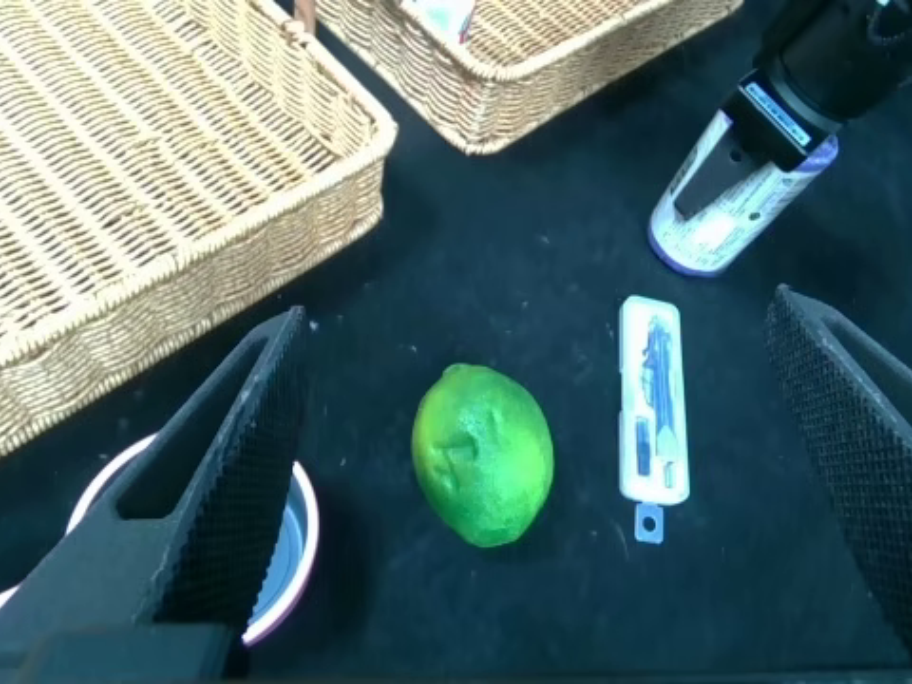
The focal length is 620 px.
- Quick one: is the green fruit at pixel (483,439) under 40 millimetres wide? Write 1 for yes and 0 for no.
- 0
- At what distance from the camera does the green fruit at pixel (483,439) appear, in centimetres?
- Roughly 26.5 centimetres from the viewpoint.
